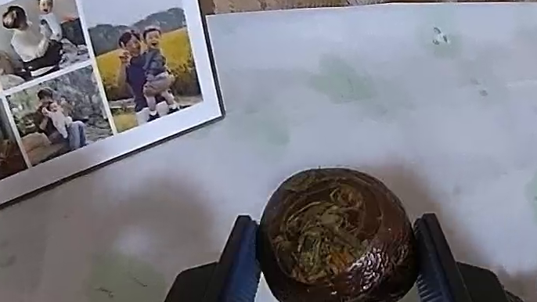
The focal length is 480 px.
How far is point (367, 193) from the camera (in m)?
0.117
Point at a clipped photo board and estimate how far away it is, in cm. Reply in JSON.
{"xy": [38, 73], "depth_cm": 25.9}
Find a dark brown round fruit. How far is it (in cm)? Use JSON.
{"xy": [334, 232], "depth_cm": 10.7}
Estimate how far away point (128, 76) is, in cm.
29.8
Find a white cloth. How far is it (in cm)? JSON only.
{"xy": [504, 120], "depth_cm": 37.4}
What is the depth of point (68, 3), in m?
0.259
